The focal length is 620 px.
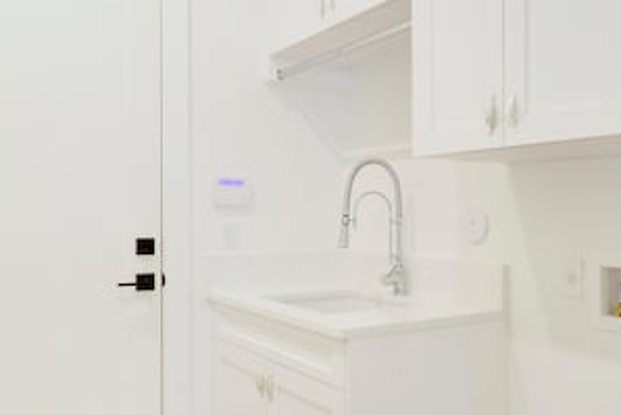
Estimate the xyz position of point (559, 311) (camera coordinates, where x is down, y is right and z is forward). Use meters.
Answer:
(0.31, 0.75, 1.75)

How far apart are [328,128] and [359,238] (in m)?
0.53

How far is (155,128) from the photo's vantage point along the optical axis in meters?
2.53

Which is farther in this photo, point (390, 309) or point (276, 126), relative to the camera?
point (276, 126)

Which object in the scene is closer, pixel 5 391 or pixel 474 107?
pixel 474 107

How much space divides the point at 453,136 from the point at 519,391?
0.85 m

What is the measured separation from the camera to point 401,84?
2.52 metres

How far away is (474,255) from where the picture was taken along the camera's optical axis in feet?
6.80

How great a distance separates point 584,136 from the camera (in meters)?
1.28

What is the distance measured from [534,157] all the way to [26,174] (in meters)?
1.70

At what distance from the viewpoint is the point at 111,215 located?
2.44 m

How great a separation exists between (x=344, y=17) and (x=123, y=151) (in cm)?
96

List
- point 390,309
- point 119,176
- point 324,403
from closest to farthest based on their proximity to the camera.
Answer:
point 324,403
point 390,309
point 119,176

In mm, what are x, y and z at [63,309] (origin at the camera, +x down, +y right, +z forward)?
(367, -845, 2365)

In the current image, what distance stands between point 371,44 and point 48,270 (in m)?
1.41

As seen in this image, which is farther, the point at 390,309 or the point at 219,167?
the point at 219,167

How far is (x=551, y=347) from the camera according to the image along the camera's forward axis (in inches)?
69.8

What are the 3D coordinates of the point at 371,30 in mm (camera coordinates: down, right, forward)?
(-628, 232, 2255)

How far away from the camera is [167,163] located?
8.32 feet

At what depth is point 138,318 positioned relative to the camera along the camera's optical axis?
97.5 inches

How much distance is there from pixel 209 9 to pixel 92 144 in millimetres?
724

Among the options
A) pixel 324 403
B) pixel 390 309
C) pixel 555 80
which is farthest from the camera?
pixel 390 309

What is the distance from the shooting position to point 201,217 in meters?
2.59
